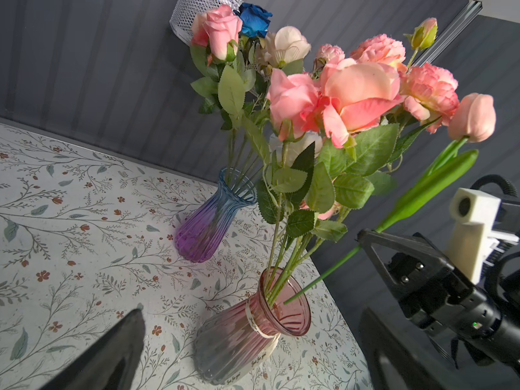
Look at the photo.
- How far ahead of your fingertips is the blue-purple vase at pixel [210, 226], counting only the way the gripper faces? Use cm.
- 34.6 cm.
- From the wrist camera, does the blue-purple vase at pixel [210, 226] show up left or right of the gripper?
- Left.
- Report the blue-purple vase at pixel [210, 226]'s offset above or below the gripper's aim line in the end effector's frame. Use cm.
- 18.8 cm down.
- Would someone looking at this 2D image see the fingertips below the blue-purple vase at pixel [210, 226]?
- Yes.
